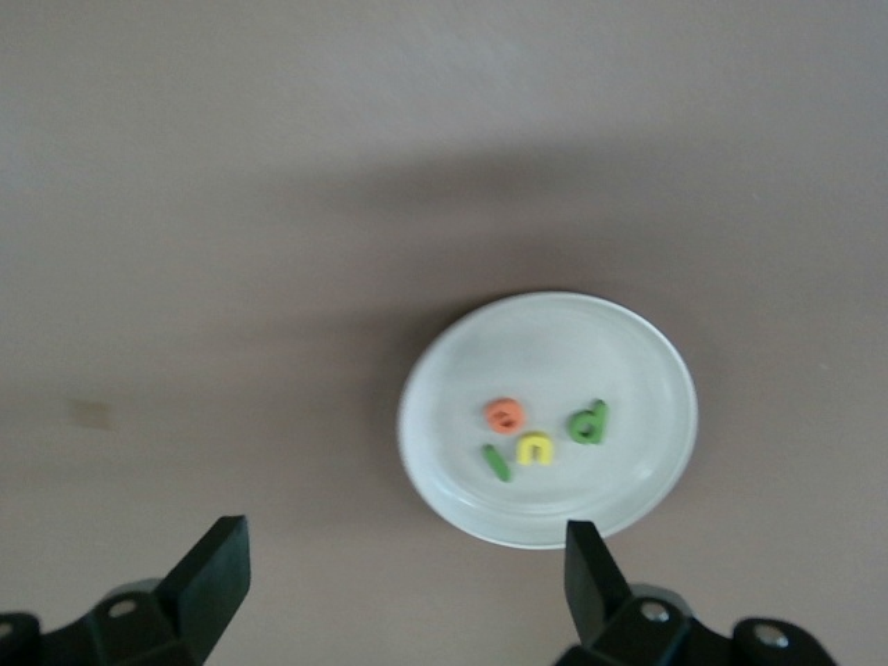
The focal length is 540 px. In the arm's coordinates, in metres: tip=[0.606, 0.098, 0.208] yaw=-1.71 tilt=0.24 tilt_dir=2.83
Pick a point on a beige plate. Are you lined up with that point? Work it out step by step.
Beige plate: at (458, 418)
Spot straight below the gripper: (441, 317)
Error right in the image ≈ 0.011 m
Error up in the image ≈ -0.073 m
Image right, in the arm's axes = (cos(yaw), sin(yaw)) = (cos(-1.71), sin(-1.71)) = (-0.139, -0.990)
Image up, in the arm's axes = (-sin(yaw), cos(yaw)) = (0.990, -0.139)
Move = error right · image right + error up · image up = 0.011 · (-0.139, -0.990) + (-0.073) · (0.990, -0.139) = (-0.074, -0.001) m
New position = tip + move = (0.606, 0.098) + (-0.074, -0.001) = (0.532, 0.097) m
Length of the move = √((-0.074)² + (-0.001)²) = 0.074 m
Lined up (within 0.02 m)? 0.074 ≥ 0.02, so no
